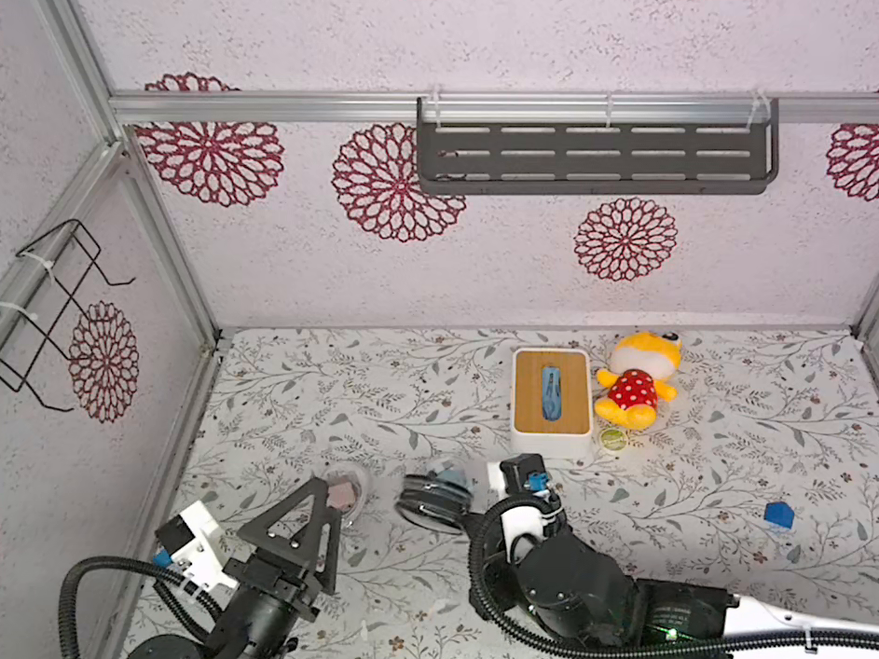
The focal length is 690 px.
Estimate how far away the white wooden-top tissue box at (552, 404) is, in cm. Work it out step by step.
Edge pixels: (511, 404), (594, 404)
Actual size ≈ 12.8 cm
Size in pixels = 594 - 511 = 83 px
Depth = focal length × actual size / size in pixels = 690 × 12.8 / 83 = 106.4 cm
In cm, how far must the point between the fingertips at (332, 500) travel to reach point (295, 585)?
10.4
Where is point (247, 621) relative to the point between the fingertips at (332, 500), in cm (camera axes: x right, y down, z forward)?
-4.9, 8.6, -7.8
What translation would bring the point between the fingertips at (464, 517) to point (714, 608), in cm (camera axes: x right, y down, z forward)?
19.7, 3.6, -18.0
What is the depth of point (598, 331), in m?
1.26
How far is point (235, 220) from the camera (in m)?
1.10
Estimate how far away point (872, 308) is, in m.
1.23
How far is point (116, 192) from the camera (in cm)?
102.2
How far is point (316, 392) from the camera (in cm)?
115.5
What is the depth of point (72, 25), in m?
0.84
